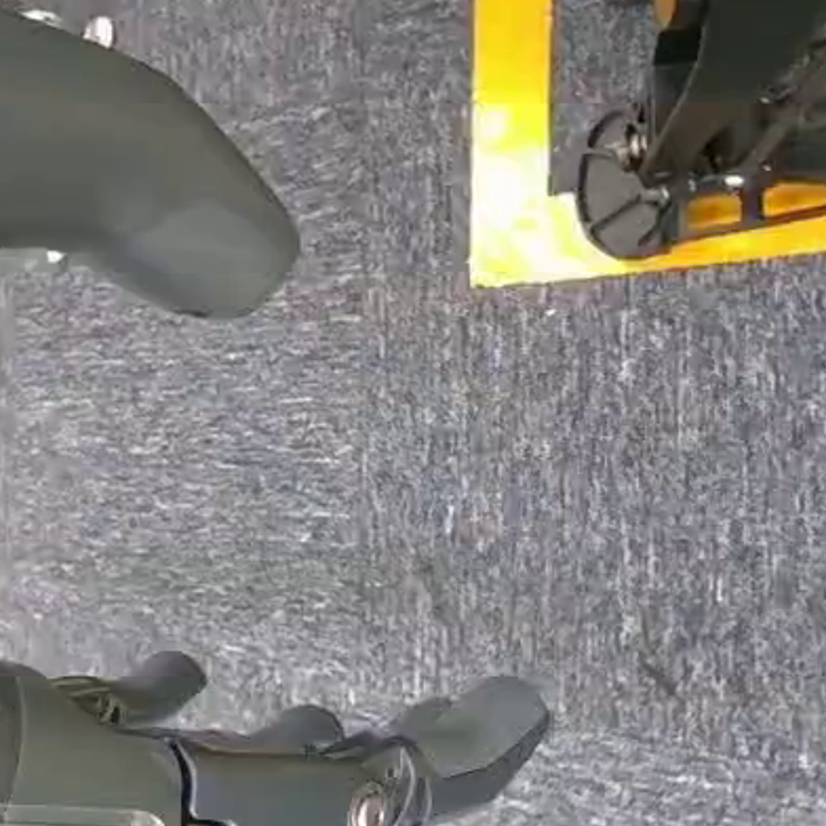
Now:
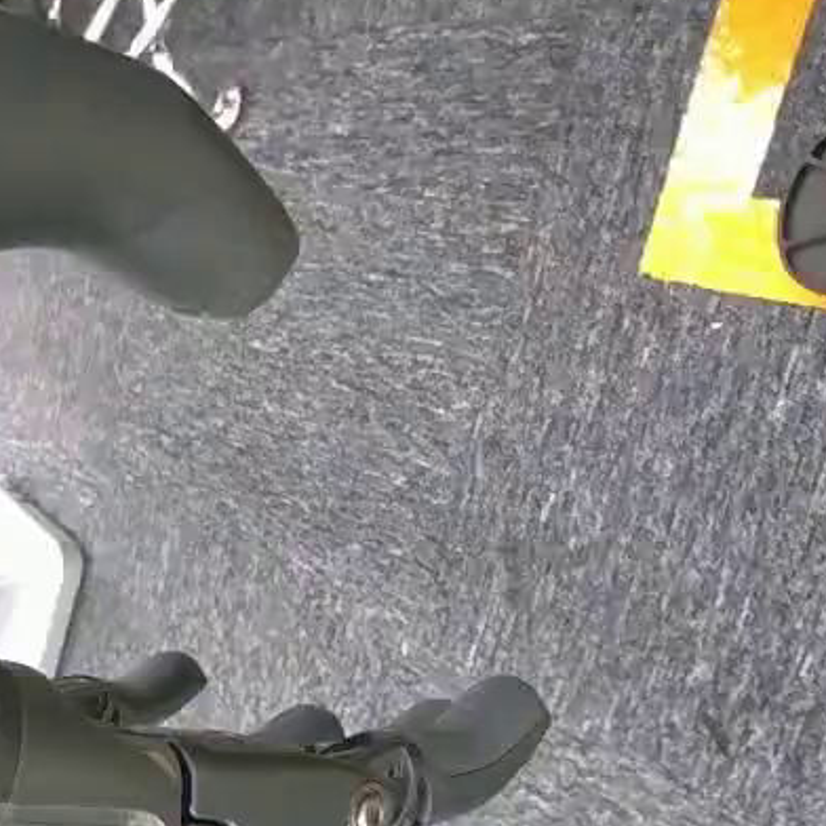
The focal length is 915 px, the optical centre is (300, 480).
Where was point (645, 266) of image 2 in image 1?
[476, 278]
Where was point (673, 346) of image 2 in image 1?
[519, 341]
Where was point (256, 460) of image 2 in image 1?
[161, 560]
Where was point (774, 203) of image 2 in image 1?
[568, 196]
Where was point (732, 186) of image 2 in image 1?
[530, 195]
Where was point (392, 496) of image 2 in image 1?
[302, 554]
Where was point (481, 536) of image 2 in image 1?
[395, 565]
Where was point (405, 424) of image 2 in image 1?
[297, 483]
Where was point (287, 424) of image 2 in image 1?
[184, 517]
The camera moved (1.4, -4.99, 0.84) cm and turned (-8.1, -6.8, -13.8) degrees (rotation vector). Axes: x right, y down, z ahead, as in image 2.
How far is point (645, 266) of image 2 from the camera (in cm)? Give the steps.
In image 1: (476, 278)
Lens distortion: small
Without the rotation = (476, 278) rotated by (8.1, 6.8, 13.8) degrees = (664, 195)
Shift in y = 195 - 266 = -71 px
Pixels from centre = 195 - 480 = -285 px
Depth = (focal length · move down - pixels from centre · move ahead) / shift = (915 · (-4.99) - (-285) · 0.84) / (-71) = (-4565.85 - (-239.4)) / (-71) = -4326.45 / (-71) = 60.9 cm
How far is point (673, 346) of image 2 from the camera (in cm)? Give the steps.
In image 1: (519, 341)
Lens distortion: small
Without the rotation = (519, 341) rotated by (8.1, 6.8, 13.8) degrees = (690, 272)
Shift in y = 272 - 346 = -74 px
Pixels from centre = 272 - 480 = -208 px
Depth = (focal length · move down - pixels from centre · move ahead) / shift = (915 · (-4.99) - (-208) · 0.84) / (-74) = (-4565.85 - (-174.72)) / (-74) = -4391.13 / (-74) = 59.3 cm
